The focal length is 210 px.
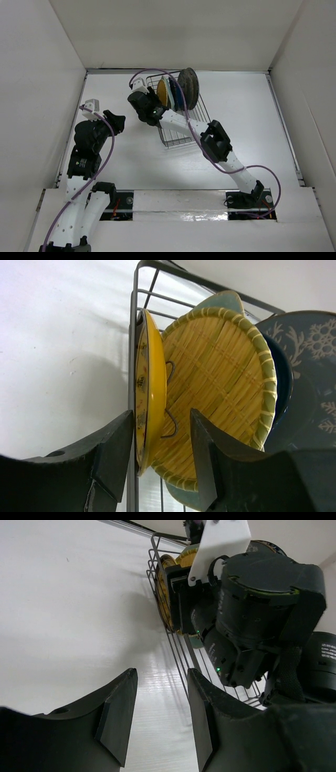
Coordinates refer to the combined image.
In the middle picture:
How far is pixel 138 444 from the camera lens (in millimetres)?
145

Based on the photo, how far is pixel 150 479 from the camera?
0.263m

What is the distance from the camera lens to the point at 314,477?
0.102 ft

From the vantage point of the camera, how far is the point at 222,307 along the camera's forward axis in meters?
0.206

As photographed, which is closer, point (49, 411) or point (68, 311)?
point (49, 411)

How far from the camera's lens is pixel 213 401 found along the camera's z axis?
0.618ft

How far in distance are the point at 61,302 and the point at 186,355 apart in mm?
184

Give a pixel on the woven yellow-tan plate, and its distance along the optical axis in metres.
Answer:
(221, 375), 0.185 metres

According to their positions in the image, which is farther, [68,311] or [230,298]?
[68,311]

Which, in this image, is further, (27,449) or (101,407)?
(101,407)

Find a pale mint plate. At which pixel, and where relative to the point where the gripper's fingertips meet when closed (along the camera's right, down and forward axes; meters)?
(224,299), offset (0.060, -0.107, 0.057)

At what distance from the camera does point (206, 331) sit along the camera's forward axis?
0.665ft

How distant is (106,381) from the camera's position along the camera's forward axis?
0.271 meters

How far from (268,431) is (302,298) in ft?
1.378

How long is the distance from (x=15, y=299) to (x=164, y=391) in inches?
9.38

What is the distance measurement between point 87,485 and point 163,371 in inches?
3.30

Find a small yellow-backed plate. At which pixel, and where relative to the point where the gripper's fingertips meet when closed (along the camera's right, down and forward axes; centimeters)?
(148, 391), offset (-0.8, -1.7, -2.1)

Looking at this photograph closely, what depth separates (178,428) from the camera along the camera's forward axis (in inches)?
8.40

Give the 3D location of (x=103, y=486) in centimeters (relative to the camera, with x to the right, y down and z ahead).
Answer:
(-2.6, 3.9, 8.1)

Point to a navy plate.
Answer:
[282, 383]

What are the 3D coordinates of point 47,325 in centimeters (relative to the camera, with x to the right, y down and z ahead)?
(-15.1, -7.7, 25.5)
